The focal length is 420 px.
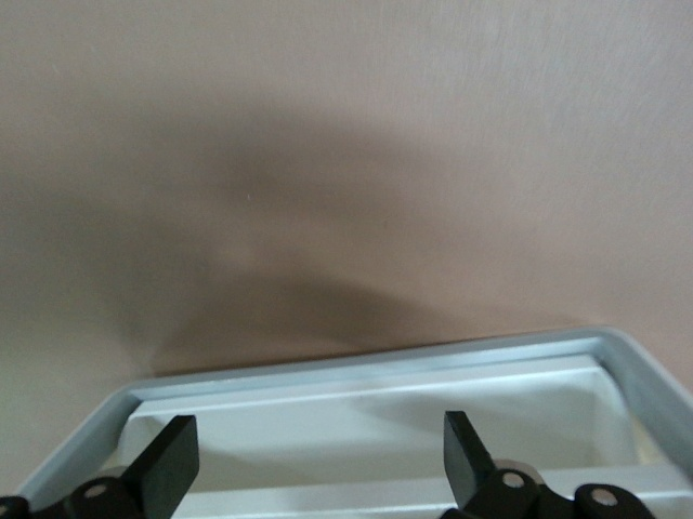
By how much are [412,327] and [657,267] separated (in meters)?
0.12

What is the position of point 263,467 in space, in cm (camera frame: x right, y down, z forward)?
(-4.9, 11.5, 23.5)

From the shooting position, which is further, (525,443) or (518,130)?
(525,443)

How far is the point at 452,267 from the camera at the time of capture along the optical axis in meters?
0.21

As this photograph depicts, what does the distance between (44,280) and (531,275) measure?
0.879 feet

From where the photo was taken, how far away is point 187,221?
215 mm

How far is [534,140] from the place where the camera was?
180 mm

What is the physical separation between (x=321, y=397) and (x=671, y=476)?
143mm

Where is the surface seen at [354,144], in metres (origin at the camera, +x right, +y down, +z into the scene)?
(0.002, -0.054, 0.190)

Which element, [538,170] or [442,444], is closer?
[538,170]

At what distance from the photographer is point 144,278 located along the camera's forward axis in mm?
232

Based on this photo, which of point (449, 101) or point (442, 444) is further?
point (442, 444)

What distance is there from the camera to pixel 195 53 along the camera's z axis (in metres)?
0.18

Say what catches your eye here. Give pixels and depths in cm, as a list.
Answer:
- drawer fronts (368, 411): 21.2 cm

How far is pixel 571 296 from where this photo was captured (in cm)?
20.5

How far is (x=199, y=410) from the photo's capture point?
0.23 metres

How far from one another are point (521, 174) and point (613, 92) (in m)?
0.05

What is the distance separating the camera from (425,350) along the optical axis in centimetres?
21.6
